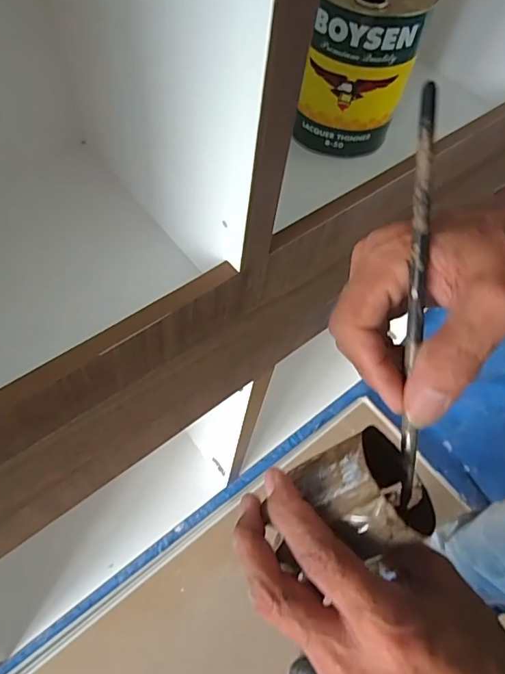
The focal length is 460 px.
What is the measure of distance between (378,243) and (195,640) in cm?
114.8

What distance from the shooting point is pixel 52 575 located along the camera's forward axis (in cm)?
106.5

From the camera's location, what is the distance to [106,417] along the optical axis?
48.8 cm

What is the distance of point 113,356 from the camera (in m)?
0.437

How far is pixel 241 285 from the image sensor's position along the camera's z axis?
509mm

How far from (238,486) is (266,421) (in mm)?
194

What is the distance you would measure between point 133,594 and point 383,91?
1.138 metres

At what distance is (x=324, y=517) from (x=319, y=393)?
1141 millimetres

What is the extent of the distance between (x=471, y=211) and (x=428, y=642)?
193 mm

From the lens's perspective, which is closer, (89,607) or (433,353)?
(433,353)

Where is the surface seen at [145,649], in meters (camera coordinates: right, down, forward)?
(-0.242, 0.700, 1.064)

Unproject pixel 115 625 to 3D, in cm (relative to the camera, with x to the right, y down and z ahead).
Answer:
(-31.1, 64.9, 106.4)

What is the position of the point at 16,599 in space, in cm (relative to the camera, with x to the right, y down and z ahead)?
(-51.6, 56.8, 101.3)

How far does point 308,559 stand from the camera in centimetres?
21.7

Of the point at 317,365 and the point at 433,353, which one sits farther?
the point at 317,365

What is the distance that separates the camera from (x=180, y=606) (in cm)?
110.0

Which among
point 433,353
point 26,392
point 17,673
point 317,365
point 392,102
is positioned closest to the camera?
point 433,353

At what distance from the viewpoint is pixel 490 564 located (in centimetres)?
65.9

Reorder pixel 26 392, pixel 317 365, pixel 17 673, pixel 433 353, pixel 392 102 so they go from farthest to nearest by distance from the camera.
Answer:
1. pixel 317 365
2. pixel 17 673
3. pixel 392 102
4. pixel 26 392
5. pixel 433 353

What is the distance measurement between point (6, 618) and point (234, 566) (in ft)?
1.661

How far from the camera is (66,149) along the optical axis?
24.10 inches

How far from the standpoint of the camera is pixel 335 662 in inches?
8.53
